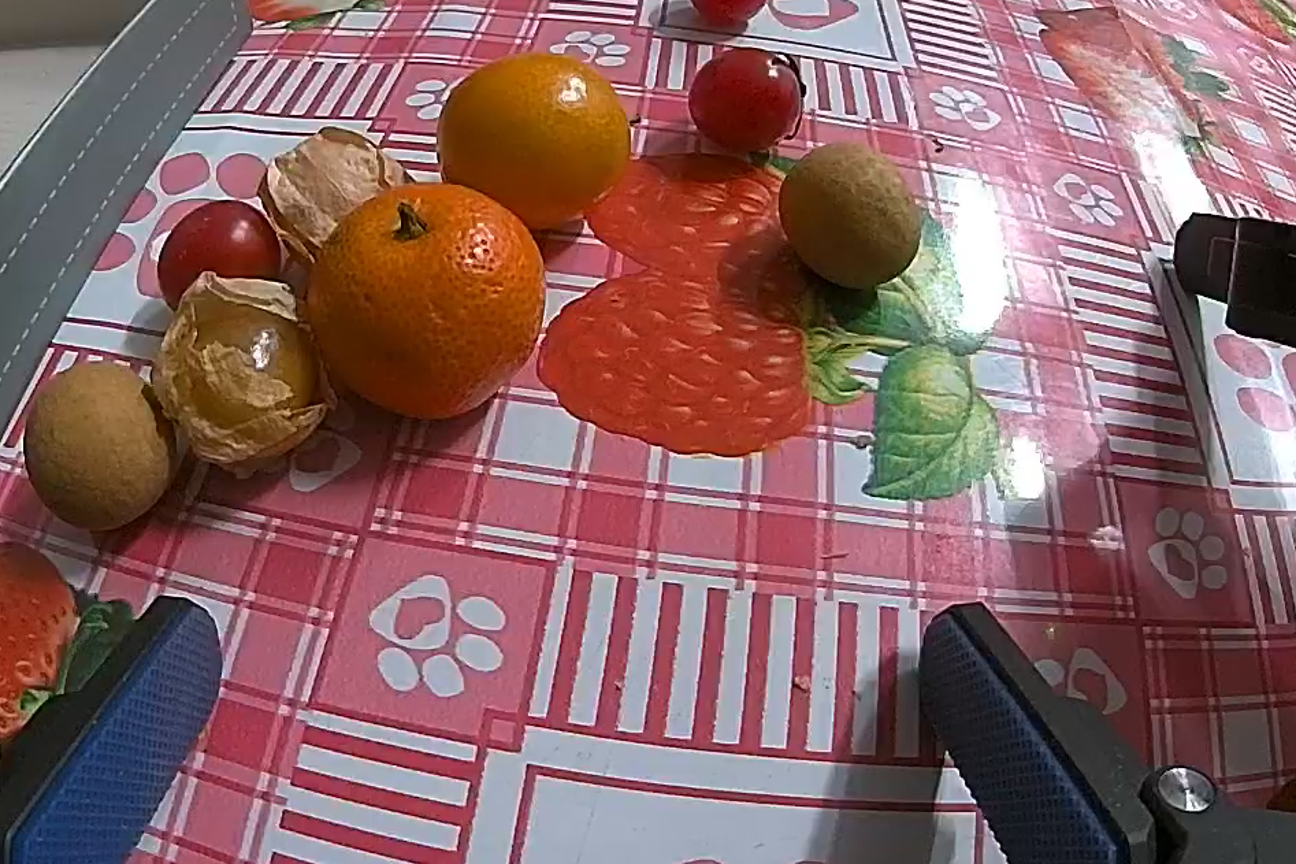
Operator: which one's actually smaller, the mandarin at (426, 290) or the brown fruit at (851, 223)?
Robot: The brown fruit
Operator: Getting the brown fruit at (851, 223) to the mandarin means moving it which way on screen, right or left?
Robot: Left
